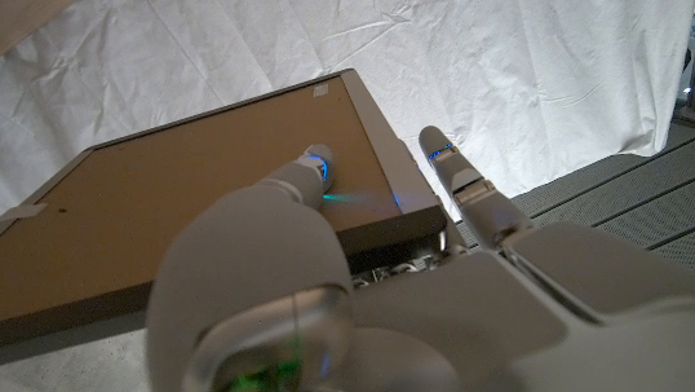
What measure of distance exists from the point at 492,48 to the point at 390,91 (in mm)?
228

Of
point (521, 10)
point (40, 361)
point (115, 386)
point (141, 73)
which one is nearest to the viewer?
point (141, 73)

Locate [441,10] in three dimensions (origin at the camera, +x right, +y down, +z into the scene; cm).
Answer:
(18.8, -34.7, 61.0)

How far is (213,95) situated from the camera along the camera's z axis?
617 mm

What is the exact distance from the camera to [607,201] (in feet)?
5.15

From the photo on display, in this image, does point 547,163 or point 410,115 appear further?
point 547,163

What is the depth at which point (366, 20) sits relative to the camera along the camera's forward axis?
1.969 feet

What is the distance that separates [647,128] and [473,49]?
1.669 feet

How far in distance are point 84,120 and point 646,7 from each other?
122.5cm

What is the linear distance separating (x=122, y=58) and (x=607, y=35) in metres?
1.04

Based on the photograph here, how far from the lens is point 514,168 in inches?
30.89

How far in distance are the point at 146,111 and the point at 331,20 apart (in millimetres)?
439

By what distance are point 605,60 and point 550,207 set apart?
1.06m

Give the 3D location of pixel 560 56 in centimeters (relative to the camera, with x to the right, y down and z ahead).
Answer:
(47.1, -28.6, 68.8)

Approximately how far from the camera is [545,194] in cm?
161.2

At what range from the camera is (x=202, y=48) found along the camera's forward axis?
22.71 inches

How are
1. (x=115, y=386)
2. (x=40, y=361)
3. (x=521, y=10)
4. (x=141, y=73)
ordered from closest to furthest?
(x=141, y=73), (x=521, y=10), (x=40, y=361), (x=115, y=386)

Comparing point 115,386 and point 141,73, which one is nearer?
point 141,73

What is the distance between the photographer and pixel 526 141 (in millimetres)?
757

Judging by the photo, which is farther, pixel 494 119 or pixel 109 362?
pixel 109 362

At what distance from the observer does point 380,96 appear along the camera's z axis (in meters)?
0.67

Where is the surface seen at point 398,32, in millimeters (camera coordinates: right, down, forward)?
(104, -313, 618)

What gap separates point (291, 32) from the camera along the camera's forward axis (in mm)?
589
